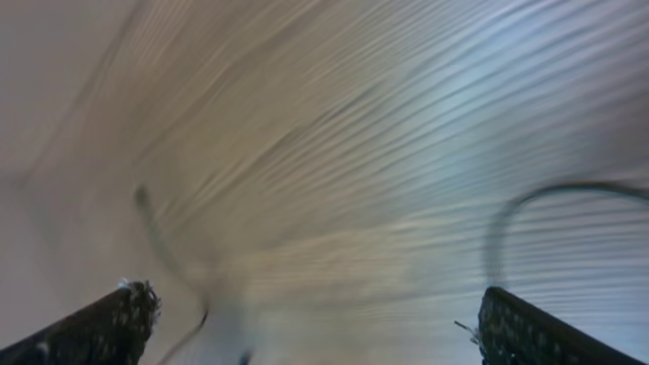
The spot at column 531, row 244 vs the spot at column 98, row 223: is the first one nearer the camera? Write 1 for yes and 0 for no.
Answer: 1
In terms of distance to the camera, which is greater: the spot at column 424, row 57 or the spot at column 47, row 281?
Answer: the spot at column 47, row 281
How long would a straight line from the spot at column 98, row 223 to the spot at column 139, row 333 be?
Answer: 81 centimeters
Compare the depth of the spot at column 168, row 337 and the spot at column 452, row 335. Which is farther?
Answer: the spot at column 168, row 337
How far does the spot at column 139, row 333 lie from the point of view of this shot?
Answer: 8 centimeters
